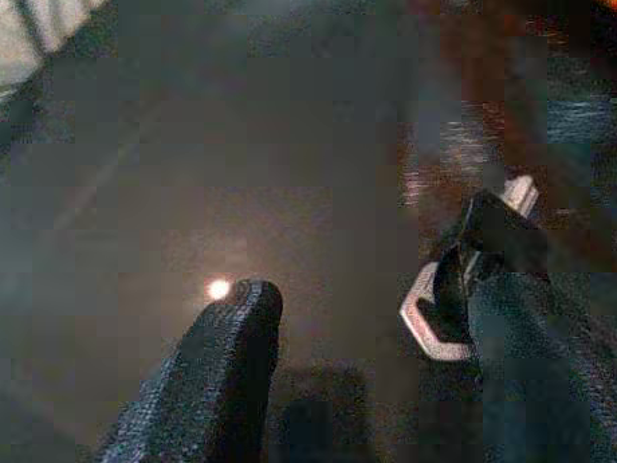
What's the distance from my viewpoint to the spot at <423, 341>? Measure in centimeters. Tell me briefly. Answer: Roughly 11.8 cm from the viewpoint.
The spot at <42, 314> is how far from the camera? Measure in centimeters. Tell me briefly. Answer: 14.2 cm.
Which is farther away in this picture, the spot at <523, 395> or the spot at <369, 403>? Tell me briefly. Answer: The spot at <369, 403>.
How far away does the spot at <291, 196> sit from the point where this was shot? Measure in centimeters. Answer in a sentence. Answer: That's 15.0 cm.
